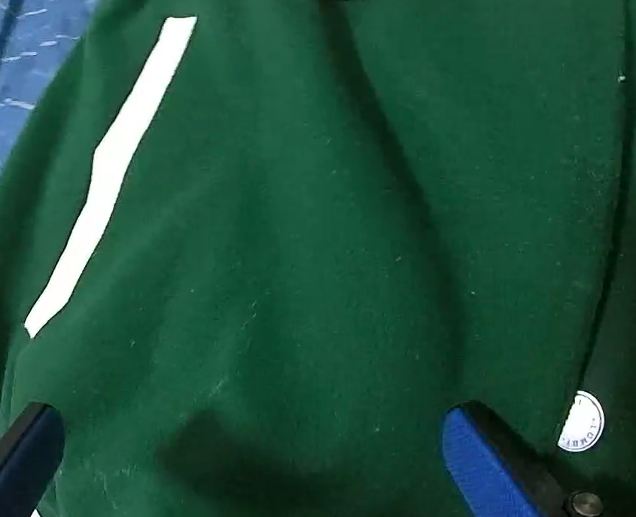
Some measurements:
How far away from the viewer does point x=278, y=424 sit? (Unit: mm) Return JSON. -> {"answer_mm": 111}
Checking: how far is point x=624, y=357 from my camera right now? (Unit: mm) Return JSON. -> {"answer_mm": 85}
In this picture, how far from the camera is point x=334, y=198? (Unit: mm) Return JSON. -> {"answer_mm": 118}
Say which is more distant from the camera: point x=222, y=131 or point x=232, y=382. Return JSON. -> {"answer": "point x=222, y=131"}
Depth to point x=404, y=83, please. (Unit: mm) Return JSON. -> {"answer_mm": 127}
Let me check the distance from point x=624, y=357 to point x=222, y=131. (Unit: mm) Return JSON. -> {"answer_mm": 129}
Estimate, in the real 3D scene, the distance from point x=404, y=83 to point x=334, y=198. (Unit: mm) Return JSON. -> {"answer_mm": 43}
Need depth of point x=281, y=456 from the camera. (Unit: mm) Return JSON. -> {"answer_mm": 108}
